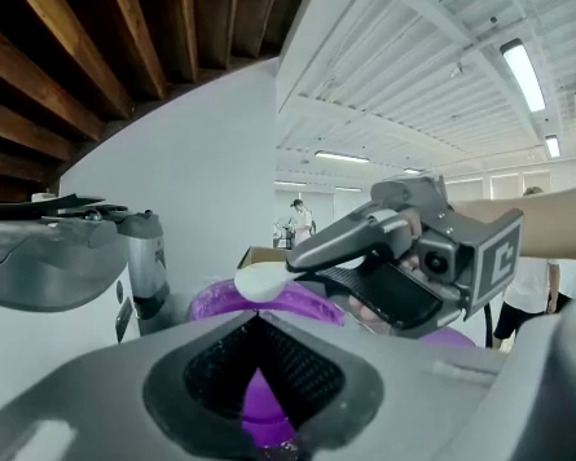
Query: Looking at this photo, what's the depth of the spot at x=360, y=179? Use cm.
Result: 501.7cm
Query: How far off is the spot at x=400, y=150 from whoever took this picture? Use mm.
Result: 3640mm
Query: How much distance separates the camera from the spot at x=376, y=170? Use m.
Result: 4.550m
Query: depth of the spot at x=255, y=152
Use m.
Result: 1.390m
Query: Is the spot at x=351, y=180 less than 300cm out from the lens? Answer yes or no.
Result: no
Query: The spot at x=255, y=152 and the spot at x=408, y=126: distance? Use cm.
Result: 275.6cm
